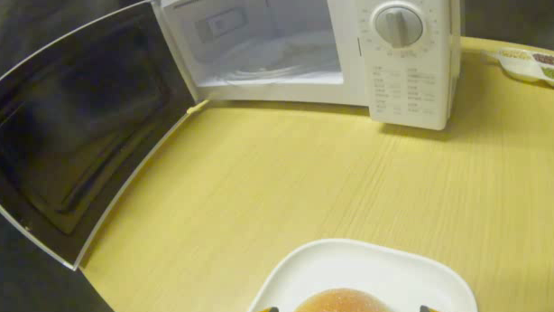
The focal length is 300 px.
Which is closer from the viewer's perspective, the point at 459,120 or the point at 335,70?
the point at 459,120

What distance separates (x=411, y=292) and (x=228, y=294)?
14.3 centimetres

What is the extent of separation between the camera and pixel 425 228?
19.3cm

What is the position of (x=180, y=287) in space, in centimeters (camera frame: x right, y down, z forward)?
(-9.6, 12.9, 23.2)

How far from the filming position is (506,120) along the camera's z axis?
0.25 metres

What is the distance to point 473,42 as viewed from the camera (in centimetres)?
46.9

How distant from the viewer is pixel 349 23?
0.26 metres

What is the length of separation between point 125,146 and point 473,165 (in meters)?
0.44

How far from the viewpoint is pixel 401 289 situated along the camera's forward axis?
0.16m

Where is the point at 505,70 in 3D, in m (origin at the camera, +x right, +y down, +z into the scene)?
(0.344, -0.173, 0.336)

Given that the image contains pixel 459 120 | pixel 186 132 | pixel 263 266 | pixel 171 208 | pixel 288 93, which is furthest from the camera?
pixel 186 132

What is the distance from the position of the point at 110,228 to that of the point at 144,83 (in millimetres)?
247

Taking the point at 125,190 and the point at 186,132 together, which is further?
the point at 186,132

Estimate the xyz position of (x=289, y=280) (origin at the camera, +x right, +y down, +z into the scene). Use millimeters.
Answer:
(5, 105, 200)

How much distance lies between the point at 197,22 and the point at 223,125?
21.4cm

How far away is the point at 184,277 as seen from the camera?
0.24 meters

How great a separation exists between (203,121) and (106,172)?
184mm

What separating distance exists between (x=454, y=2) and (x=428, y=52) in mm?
64

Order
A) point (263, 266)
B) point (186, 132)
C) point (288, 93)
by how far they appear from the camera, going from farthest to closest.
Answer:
point (186, 132)
point (288, 93)
point (263, 266)

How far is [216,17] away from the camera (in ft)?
1.48

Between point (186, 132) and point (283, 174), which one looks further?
point (186, 132)

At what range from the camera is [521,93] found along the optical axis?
28.6 centimetres

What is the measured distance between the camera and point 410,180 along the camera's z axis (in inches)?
9.31
